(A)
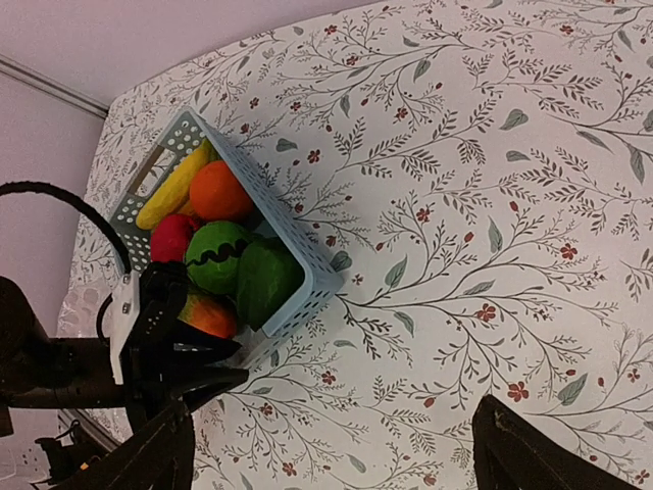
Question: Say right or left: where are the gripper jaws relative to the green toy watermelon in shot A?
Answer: right

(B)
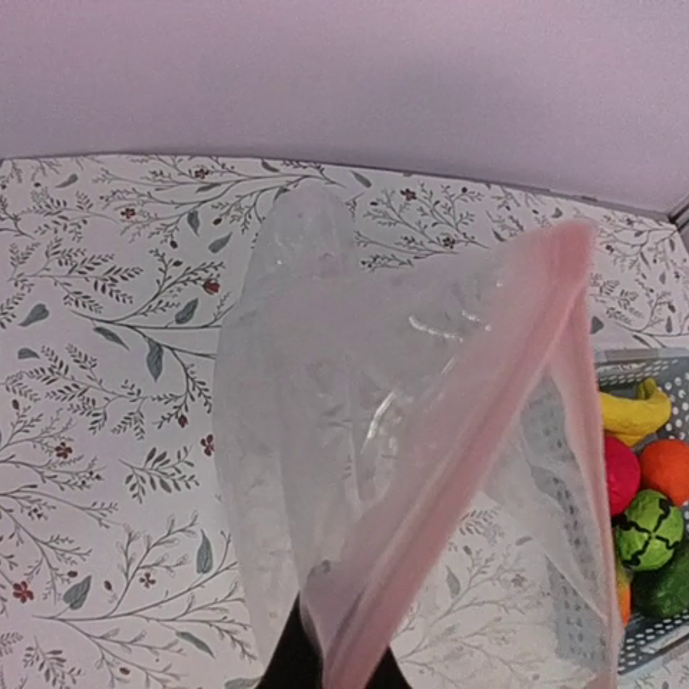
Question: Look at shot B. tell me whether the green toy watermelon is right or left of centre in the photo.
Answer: right

